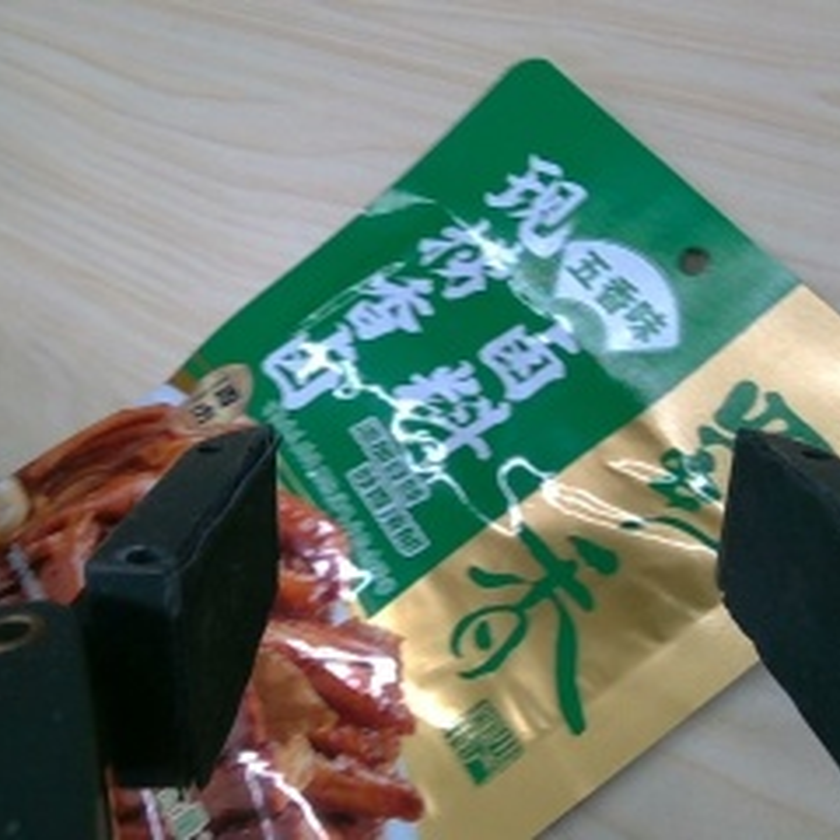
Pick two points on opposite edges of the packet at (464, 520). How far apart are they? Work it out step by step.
True span ~ 15.5 cm
Endpoints: (279, 286), (644, 747)
Apparent span = sqrt((644 - 279)**2 + (747 - 286)**2) = 588 px
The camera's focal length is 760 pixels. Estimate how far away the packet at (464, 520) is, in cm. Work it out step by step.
Depth = focal length * true span / apparent span = 760 * 15.5 / 588 = 20.0 cm
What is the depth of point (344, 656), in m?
0.18
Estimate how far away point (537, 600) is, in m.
0.17
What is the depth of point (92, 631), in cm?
6.8
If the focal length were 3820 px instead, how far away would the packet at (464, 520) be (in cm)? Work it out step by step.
Depth = focal length * true span / apparent span = 3820 * 15.5 / 588 = 100.7 cm
